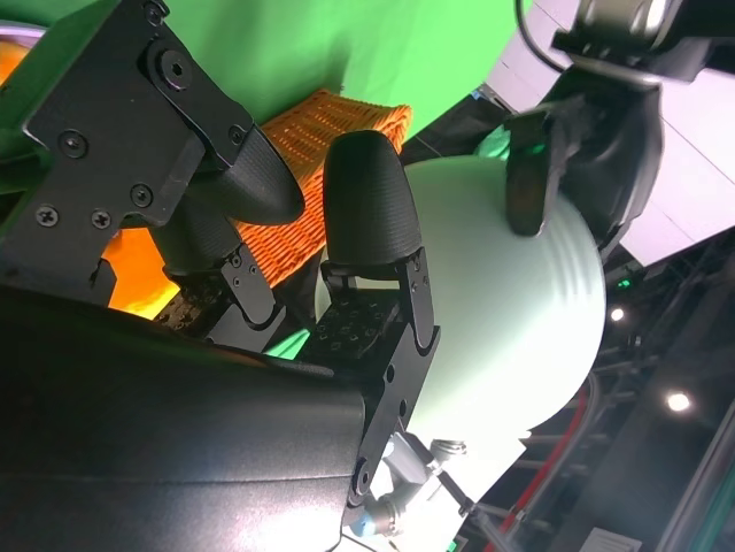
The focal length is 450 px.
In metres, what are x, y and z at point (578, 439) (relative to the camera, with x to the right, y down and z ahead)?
(1.985, 1.599, 4.296)

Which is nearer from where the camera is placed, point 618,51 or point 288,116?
point 618,51

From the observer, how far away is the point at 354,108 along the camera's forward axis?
16.19 inches

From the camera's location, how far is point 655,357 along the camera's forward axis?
428.2 cm

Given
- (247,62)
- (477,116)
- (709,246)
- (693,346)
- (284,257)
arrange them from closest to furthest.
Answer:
(247,62), (284,257), (477,116), (693,346), (709,246)

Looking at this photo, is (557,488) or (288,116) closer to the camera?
(288,116)

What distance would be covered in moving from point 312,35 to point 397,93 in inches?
9.80

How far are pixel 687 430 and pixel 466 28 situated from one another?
3.718m

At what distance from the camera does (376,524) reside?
162.3 cm

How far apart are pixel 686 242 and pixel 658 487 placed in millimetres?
1789

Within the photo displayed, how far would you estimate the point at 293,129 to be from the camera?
15.85 inches

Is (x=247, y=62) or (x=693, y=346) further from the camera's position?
(x=693, y=346)

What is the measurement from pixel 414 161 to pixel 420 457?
721 mm

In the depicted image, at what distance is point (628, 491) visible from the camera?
3266 mm

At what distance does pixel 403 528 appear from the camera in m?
1.669

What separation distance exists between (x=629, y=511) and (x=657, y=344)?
6.075 ft

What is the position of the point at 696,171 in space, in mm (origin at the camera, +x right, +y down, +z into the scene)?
(1610, -514, 2199)

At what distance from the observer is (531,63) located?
8.071 feet

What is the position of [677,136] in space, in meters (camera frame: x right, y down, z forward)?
(1.488, -0.681, 2.165)

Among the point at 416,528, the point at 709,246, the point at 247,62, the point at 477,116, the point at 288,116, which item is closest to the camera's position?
the point at 247,62

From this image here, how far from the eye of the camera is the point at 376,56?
0.473 m

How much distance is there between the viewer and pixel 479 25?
24.91 inches

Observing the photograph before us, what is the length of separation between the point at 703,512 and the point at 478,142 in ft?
9.018
